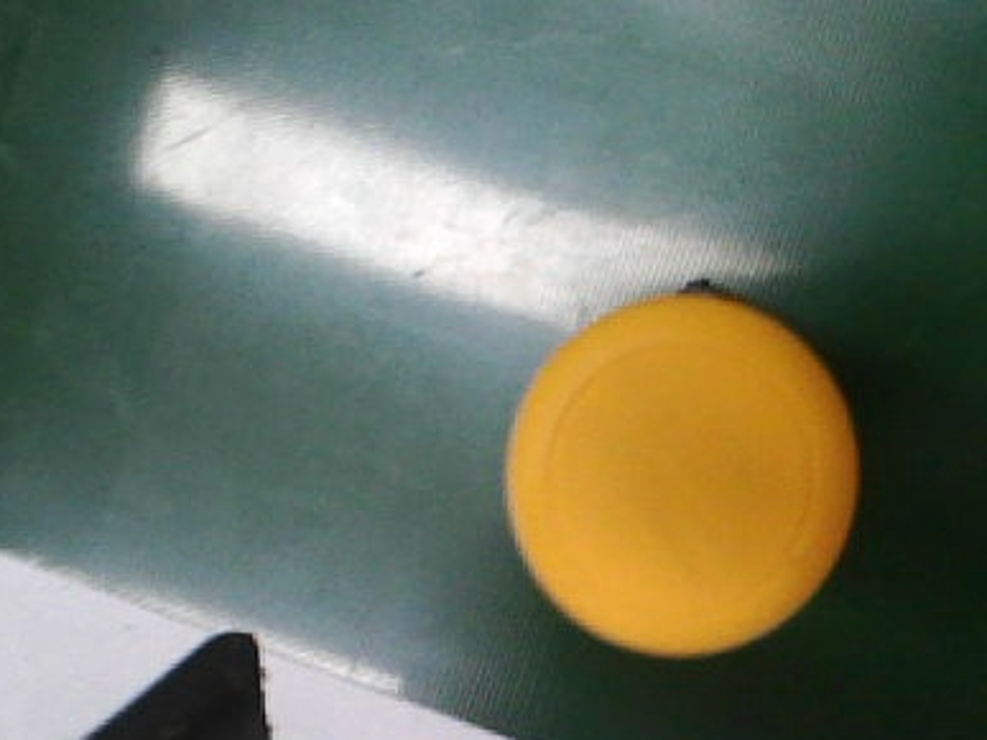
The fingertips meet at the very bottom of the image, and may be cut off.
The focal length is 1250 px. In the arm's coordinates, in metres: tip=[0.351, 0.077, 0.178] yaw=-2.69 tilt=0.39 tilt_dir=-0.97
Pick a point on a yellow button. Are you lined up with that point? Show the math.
Yellow button: at (682, 445)
Spot straight below the gripper: (677, 665)
Gap right in the picture ~ 0.002 m
Gap up in the picture ~ 0.025 m
Picture right, in the arm's axes = (cos(yaw), sin(yaw)) = (cos(-2.69), sin(-2.69)) = (-0.900, -0.436)
Picture up, in the arm's axes = (-sin(yaw), cos(yaw)) = (0.436, -0.900)
Move = gap right * picture right + gap up * picture up = 0.002 * (-0.900, -0.436) + 0.025 * (0.436, -0.900) = (0.009, -0.023) m
New position = tip + move = (0.351, 0.077) + (0.009, -0.023) = (0.360, 0.054) m
Length of the move = sqrt(0.009**2 + (-0.023)**2) = 0.025 m
Lined up (within 0.02 m)? 0.025 >= 0.02, so no
